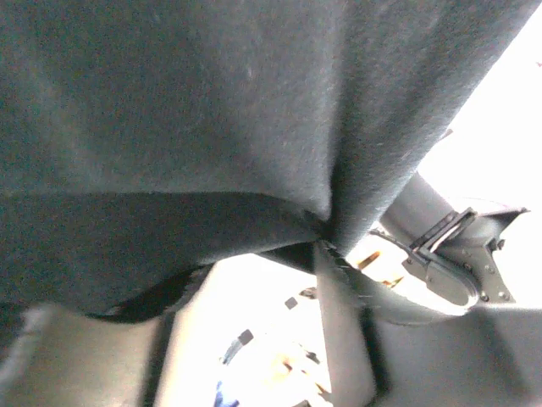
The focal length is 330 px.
Q: Depth check: which is nearer the camera, the surface at <173, 128> or the surface at <366, 334>?
A: surface at <366, 334>
Q: Order the surface at <424, 114> and the surface at <408, 387> by distance to the camera: which is closest?
A: surface at <408, 387>
Q: Along the viewing direction, how far away is the surface at <171, 387>, in centimetres? Digits only.
A: 6.5
Q: Looking at this photo, what's the depth of the surface at <371, 56>, in centimetres? Digits only.
A: 9.5
Q: So how far away from us is the surface at <320, 175> in this picture, in centimetres? Digits only.
A: 12.8
